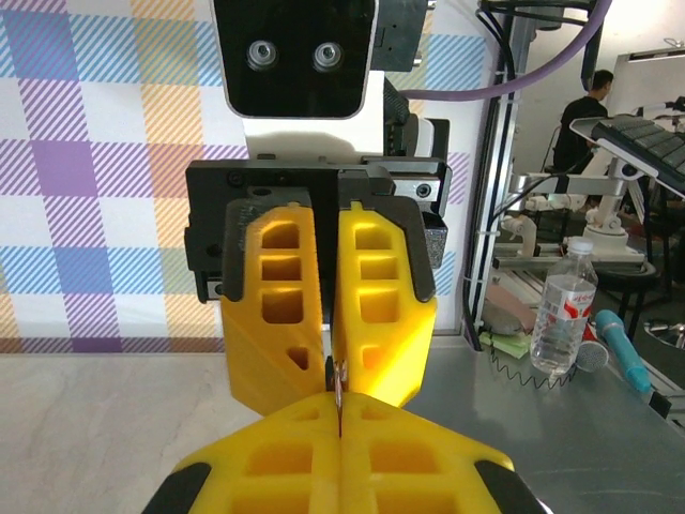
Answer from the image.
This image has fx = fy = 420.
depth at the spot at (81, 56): 60.9 centimetres
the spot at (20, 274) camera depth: 72.2 centimetres
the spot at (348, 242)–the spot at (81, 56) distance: 68.3 centimetres
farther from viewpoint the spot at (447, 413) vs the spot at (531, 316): the spot at (531, 316)
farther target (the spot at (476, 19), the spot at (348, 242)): the spot at (476, 19)
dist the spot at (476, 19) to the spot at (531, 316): 53.6 centimetres
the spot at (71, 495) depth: 45.2 centimetres
